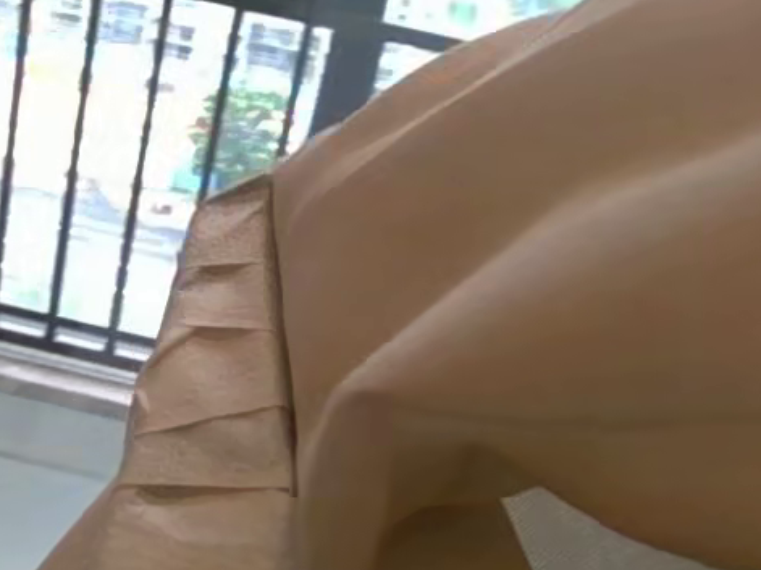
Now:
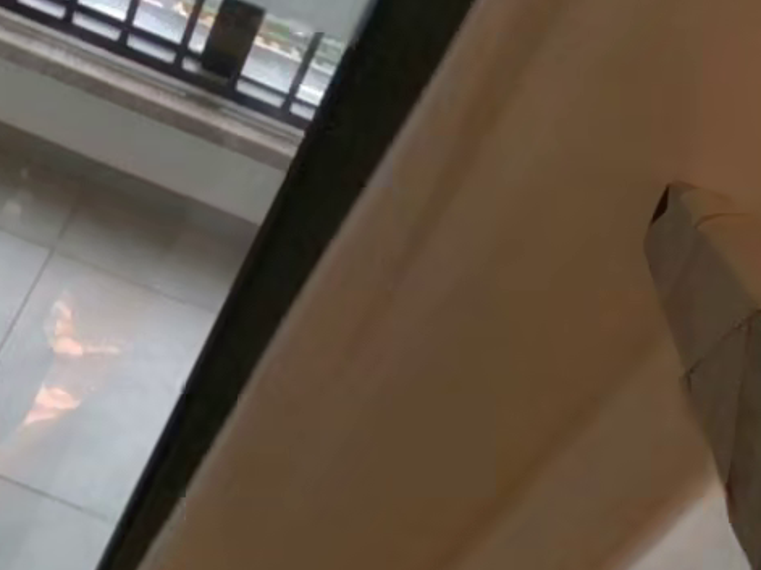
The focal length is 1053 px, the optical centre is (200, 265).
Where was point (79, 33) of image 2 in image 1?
[121, 362]
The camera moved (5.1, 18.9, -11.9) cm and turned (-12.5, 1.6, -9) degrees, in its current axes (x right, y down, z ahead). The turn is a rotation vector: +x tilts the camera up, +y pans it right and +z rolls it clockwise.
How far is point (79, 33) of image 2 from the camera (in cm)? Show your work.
Match in image 1: (121, 362)
Lens distortion: small
Without the rotation = (121, 362) rotated by (12.5, -1.6, 9) degrees = (95, 116)
Parallax in y = 116 - 33 = 83 px
Pixels from centre = 116 - 265 = -149 px
Depth = (focal length · move down - pixels from centre · move ahead) / parallax = (1053 · 18.9 - (-149) · (-11.9)) / 83 = (19901.7 - 1773.1) / 83 = 18128.6 / 83 = 218.4 cm
